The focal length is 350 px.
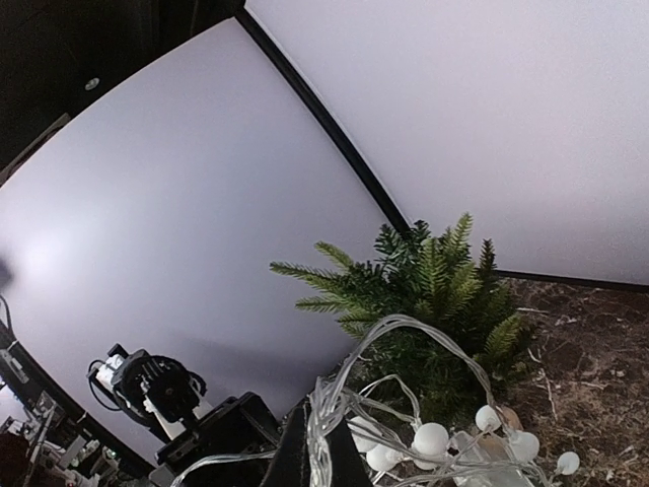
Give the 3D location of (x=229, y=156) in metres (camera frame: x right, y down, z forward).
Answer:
(-0.212, -0.217, 0.829)

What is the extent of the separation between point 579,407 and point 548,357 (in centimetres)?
12.4

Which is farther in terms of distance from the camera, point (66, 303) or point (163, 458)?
point (66, 303)

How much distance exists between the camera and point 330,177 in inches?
37.02

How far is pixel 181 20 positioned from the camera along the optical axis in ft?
8.572

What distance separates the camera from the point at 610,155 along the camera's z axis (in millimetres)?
384

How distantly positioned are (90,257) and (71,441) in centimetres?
54.4

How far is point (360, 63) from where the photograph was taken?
68.3cm

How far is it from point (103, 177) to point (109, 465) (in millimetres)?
1120

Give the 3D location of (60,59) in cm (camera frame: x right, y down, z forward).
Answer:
(-204.1, -147.9, 198.7)

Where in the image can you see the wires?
[426, 437]

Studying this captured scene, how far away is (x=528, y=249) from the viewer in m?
0.668

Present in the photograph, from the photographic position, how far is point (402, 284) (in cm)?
33.1

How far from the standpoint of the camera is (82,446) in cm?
71.3

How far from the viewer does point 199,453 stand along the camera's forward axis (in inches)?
10.19

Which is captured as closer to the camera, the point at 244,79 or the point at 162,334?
the point at 162,334

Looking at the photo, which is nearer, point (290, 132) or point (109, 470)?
point (290, 132)

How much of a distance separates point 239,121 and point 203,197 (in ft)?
0.711
